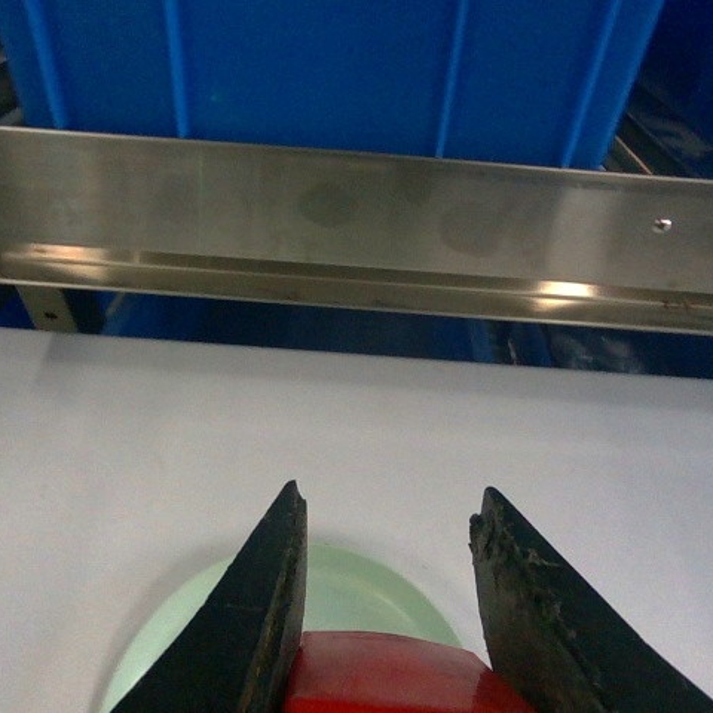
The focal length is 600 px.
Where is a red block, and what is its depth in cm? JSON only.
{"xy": [391, 678], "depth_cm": 7.6}
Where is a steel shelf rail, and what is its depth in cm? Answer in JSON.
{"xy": [326, 223], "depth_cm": 33.0}
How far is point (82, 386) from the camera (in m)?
0.426
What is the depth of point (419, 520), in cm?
36.8
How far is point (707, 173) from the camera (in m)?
0.381
